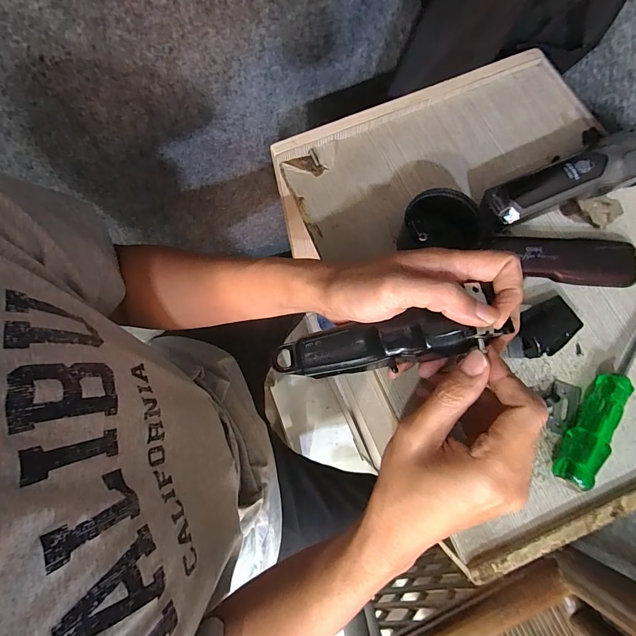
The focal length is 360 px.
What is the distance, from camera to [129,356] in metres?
0.32

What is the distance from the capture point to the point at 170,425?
343 millimetres

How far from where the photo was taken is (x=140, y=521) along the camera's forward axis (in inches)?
9.80

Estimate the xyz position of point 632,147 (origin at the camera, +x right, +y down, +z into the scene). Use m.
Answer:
(0.261, -0.141, 0.301)

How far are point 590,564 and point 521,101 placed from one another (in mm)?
731

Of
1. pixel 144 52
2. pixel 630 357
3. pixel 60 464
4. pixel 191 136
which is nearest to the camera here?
pixel 60 464

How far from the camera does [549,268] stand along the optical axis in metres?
0.31

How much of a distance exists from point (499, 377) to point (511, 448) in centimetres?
4.3

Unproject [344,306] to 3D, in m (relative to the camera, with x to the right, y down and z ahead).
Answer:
(0.018, -0.008, 0.252)

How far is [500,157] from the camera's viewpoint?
1.154ft

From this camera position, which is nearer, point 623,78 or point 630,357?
point 630,357

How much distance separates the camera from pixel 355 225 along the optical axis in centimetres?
34.0

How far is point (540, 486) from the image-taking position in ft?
0.90

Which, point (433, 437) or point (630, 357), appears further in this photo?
point (630, 357)

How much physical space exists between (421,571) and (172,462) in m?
0.80

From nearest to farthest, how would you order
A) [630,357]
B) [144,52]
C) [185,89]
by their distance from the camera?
1. [630,357]
2. [144,52]
3. [185,89]

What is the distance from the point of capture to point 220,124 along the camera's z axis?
0.44 m

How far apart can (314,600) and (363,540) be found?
6.8 centimetres

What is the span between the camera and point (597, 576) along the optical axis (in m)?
0.59

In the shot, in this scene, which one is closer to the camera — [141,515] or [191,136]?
[141,515]

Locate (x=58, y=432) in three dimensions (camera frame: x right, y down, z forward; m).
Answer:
(-0.155, 0.068, 0.217)

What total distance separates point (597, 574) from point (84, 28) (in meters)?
0.97

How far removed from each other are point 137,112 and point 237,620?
499 mm
